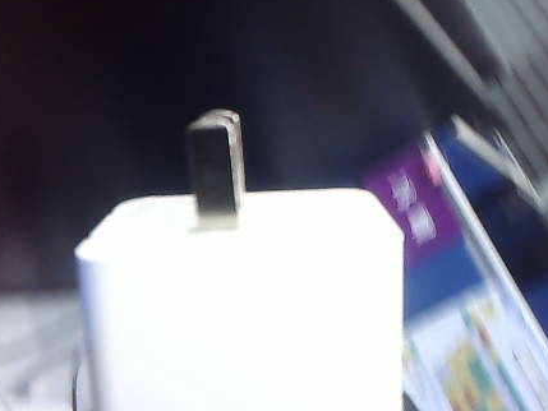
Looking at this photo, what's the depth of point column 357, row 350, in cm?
8.1
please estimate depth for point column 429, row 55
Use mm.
327
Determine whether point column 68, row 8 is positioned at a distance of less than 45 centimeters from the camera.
yes
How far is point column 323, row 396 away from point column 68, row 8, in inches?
6.9
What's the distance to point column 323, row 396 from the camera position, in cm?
8.3
